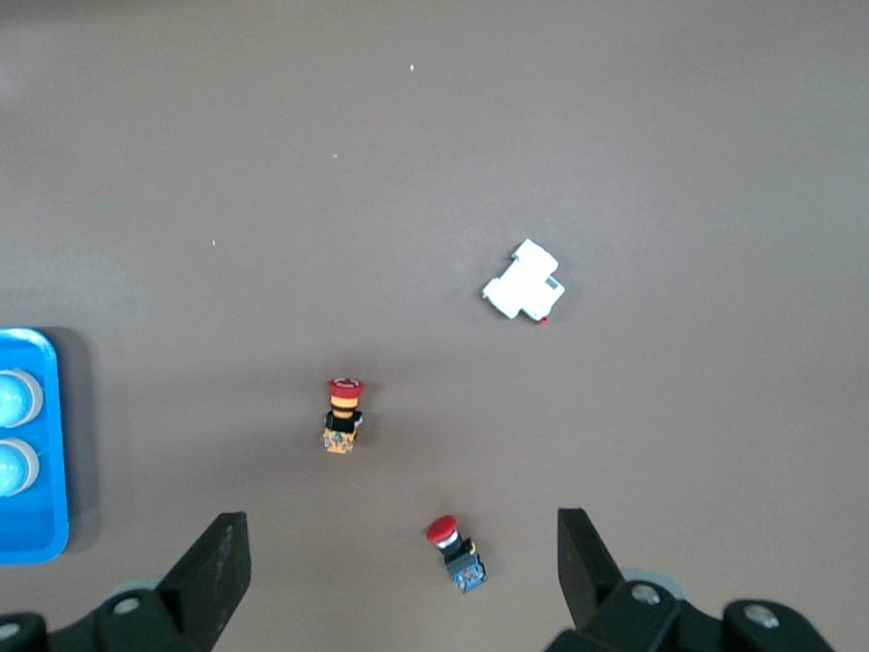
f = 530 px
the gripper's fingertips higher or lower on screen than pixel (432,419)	lower
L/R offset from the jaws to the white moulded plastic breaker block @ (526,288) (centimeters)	right 10.8
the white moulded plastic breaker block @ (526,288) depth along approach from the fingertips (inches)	15.8
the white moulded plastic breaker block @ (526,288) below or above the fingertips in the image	above
